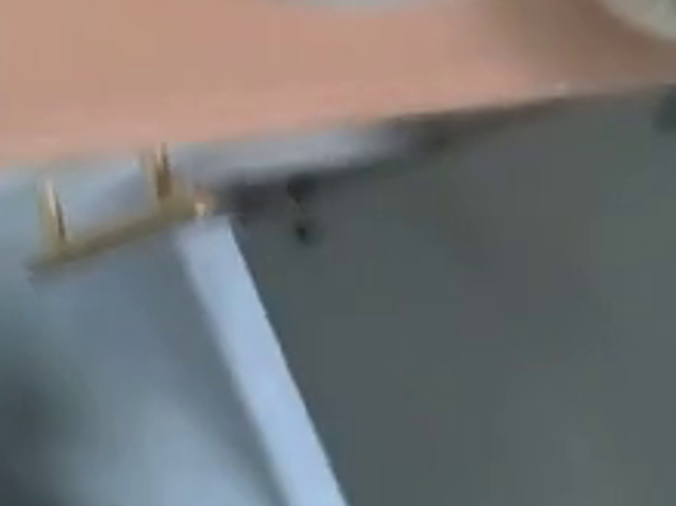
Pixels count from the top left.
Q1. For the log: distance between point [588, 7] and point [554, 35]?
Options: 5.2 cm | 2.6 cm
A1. 2.6 cm

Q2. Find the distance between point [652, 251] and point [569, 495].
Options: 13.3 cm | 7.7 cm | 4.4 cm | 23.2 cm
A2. 23.2 cm

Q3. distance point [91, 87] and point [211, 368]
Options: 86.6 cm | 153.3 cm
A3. 86.6 cm

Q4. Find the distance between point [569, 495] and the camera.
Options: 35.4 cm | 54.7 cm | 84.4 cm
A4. 84.4 cm

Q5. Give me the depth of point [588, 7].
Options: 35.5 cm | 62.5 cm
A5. 35.5 cm

